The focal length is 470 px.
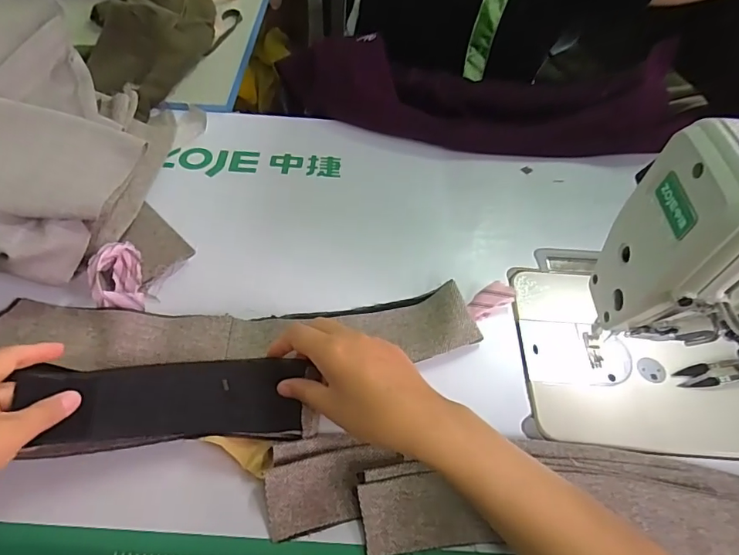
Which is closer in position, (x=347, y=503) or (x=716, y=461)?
(x=347, y=503)

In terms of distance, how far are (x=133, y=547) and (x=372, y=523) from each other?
0.552 ft

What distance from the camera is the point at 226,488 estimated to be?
0.355 meters

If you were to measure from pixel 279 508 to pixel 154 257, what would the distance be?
26.6 centimetres

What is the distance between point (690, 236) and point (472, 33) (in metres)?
0.494

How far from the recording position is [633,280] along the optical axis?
1.131ft

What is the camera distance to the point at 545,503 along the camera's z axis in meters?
0.284

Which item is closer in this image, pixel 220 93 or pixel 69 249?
pixel 69 249

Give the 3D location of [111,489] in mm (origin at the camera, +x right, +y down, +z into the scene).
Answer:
(-191, 157, 341)

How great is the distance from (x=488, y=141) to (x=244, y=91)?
2.957ft

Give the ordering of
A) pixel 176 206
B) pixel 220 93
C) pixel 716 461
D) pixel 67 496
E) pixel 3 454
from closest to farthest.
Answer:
pixel 3 454 → pixel 67 496 → pixel 716 461 → pixel 176 206 → pixel 220 93

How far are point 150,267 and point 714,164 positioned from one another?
450 mm

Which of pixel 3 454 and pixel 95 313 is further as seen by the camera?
pixel 95 313

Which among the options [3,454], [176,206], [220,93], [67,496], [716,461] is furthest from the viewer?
[220,93]

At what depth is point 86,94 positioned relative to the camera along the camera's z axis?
48.6cm

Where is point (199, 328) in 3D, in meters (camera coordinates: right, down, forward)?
(-0.152, 0.046, 0.416)

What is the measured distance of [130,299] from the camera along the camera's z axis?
420mm

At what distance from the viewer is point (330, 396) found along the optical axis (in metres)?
0.349

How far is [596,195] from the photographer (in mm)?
548

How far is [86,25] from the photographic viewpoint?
0.702m

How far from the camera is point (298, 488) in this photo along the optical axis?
34.9 centimetres

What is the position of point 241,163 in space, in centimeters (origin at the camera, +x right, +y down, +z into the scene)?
(-15.6, -13.8, 56.5)

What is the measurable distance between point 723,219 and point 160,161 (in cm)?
51.6
